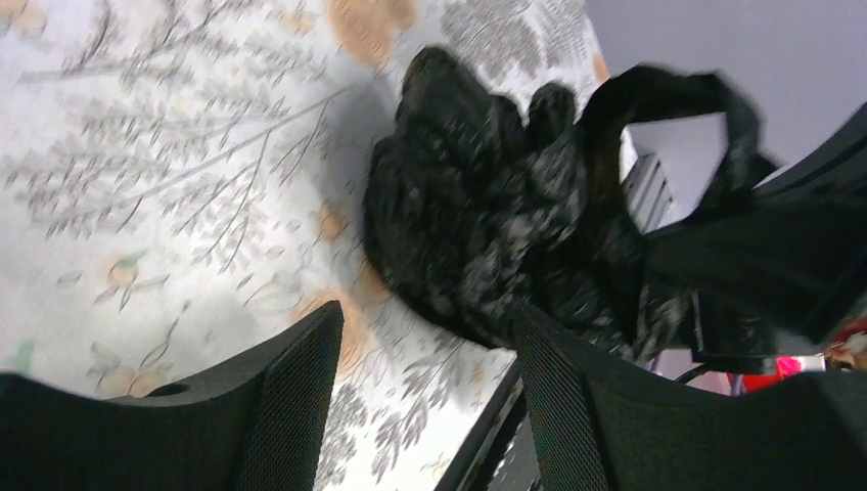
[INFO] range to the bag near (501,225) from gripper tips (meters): 0.048
